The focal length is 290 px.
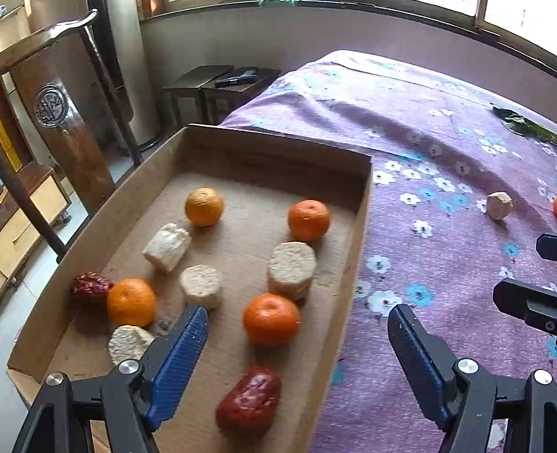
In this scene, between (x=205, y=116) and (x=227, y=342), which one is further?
(x=205, y=116)

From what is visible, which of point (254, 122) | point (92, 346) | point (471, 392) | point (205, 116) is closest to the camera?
point (471, 392)

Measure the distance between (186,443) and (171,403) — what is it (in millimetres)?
95

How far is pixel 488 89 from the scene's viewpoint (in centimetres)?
91.8

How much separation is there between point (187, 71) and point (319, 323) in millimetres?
1855

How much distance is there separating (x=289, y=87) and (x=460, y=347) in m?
0.42

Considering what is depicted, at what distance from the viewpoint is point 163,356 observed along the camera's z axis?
3.11 inches

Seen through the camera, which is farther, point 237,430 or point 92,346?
point 92,346

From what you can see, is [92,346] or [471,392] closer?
[471,392]

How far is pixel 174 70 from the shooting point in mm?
1593

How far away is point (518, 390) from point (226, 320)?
0.17m

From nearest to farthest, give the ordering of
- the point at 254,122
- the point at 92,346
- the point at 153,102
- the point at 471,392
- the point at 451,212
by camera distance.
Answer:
the point at 471,392 < the point at 92,346 < the point at 451,212 < the point at 254,122 < the point at 153,102

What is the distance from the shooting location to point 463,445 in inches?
1.52

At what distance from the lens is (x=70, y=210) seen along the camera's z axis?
4.596 feet

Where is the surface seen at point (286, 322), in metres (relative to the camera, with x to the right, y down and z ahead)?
(0.004, 0.055, 0.158)

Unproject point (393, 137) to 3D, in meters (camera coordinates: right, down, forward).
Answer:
(0.152, -0.120, 0.345)

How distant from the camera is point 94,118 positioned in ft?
5.13

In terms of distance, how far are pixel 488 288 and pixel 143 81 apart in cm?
198.1

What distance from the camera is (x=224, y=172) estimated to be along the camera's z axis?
288mm

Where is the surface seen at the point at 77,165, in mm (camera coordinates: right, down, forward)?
(-495, -150, 560)

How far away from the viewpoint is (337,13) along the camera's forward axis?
1.02 m

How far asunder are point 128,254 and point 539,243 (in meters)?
0.32

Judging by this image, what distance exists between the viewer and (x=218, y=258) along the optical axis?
218 mm
